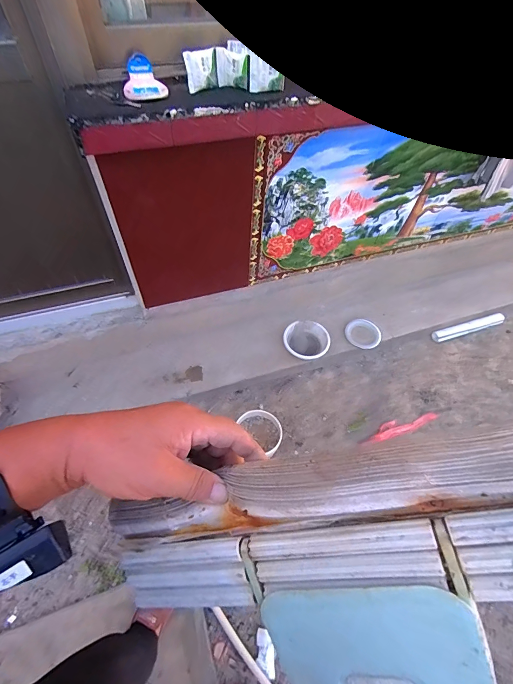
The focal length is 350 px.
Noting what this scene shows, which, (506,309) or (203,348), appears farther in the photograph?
(506,309)

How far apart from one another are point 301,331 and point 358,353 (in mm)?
302

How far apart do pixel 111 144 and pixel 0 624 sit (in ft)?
4.51

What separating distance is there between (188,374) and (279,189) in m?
0.78

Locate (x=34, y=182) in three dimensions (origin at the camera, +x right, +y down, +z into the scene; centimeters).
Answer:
(-78.9, -56.6, 123.7)

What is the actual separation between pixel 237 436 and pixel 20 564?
174mm

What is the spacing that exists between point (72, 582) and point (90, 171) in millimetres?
1212

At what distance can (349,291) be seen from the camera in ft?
5.00

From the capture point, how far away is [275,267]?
1.29m

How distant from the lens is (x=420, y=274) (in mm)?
1575

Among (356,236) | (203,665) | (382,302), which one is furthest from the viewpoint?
(382,302)

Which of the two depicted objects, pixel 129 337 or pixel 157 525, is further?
pixel 129 337

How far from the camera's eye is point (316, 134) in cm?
90.4

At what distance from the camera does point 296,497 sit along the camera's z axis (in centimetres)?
24.0

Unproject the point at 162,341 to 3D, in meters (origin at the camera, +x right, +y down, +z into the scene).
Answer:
(-0.381, -0.003, 1.405)

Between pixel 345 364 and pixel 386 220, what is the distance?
615mm

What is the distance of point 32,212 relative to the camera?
4.511 feet

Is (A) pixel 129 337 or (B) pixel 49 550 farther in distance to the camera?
(A) pixel 129 337

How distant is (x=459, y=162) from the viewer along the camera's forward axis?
113.8 cm

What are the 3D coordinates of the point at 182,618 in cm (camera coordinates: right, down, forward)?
(-22.4, 83.9, 105.6)

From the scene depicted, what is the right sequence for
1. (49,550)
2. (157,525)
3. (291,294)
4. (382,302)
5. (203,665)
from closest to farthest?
(49,550) < (157,525) < (203,665) < (291,294) < (382,302)

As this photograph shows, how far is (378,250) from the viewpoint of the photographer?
4.584ft

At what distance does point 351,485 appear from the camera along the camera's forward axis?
0.738 feet
